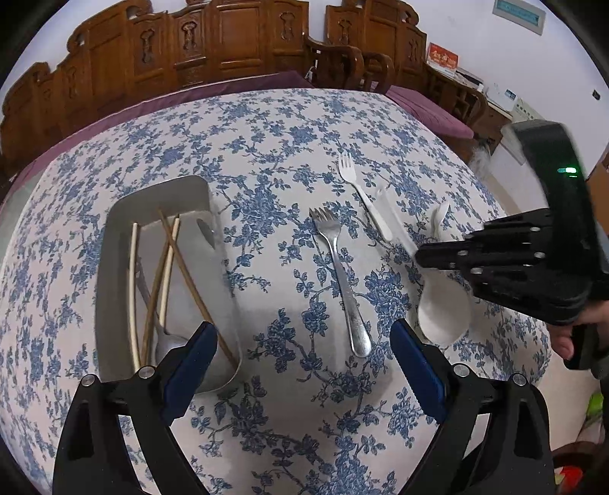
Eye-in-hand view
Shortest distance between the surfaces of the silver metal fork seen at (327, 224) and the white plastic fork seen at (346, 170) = 4.4 cm
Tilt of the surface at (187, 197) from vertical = 1°
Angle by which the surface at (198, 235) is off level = 1°
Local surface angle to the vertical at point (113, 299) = 0°
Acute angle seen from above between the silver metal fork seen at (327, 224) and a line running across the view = 76°
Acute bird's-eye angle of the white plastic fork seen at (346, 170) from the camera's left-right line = 79°
